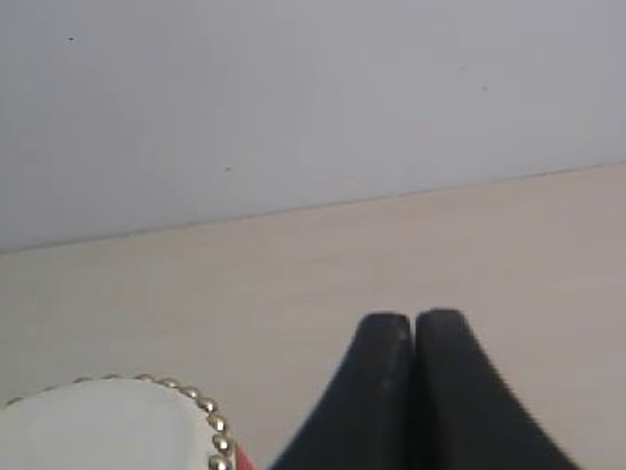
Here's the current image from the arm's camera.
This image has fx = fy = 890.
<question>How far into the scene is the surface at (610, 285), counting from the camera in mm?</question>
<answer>546 millimetres</answer>
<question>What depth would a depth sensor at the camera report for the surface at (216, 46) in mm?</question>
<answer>643 millimetres</answer>
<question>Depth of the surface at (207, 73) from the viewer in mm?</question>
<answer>655 millimetres</answer>
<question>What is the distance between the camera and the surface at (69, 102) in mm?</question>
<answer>670 millimetres</answer>
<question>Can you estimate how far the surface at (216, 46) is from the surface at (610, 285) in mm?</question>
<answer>318 millimetres</answer>
